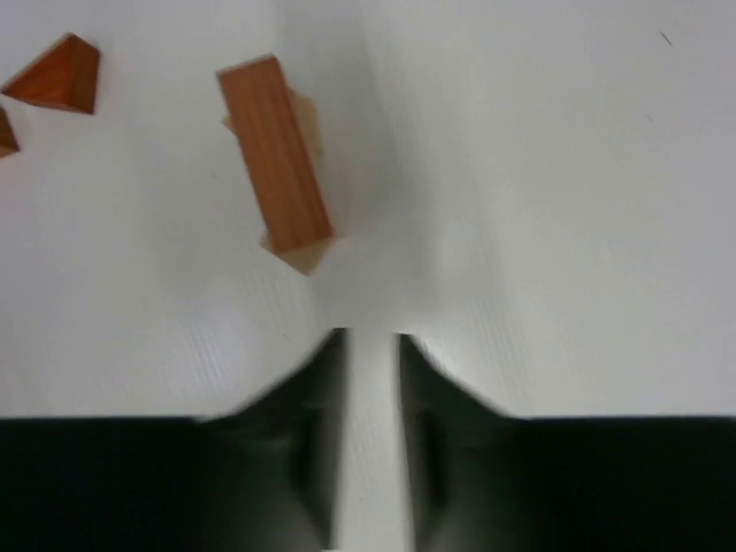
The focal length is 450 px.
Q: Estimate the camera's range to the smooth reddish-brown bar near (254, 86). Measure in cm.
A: 20.8
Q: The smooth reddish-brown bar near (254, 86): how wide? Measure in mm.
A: 29
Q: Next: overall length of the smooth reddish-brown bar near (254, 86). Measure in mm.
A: 88
